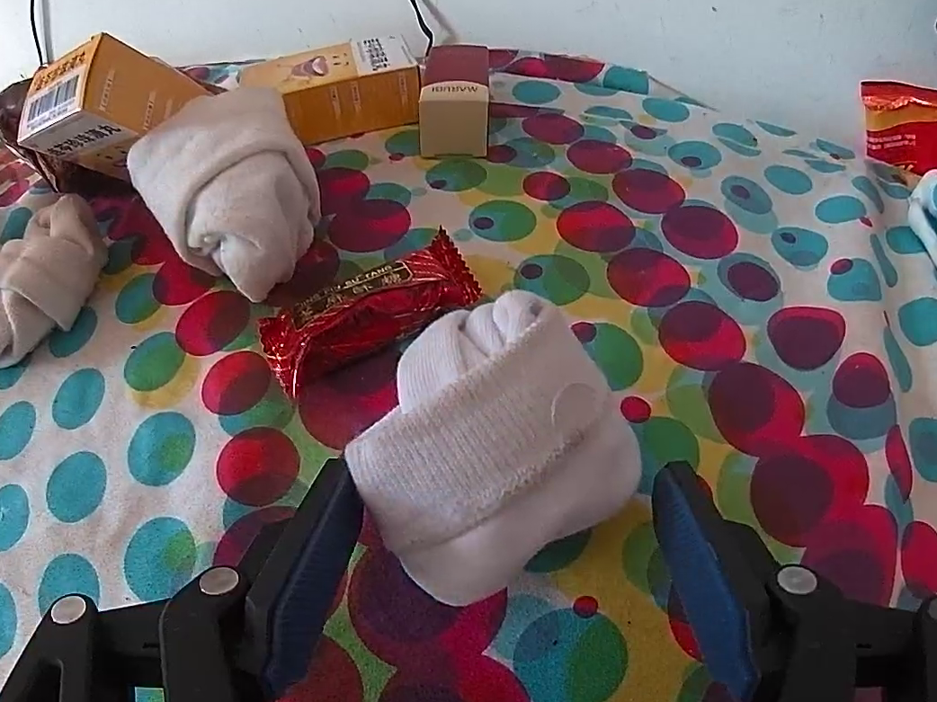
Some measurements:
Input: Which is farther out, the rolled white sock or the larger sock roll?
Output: the larger sock roll
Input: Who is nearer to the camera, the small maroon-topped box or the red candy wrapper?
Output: the red candy wrapper
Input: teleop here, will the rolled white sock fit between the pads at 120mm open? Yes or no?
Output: yes
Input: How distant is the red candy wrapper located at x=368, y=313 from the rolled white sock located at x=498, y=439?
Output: 69mm
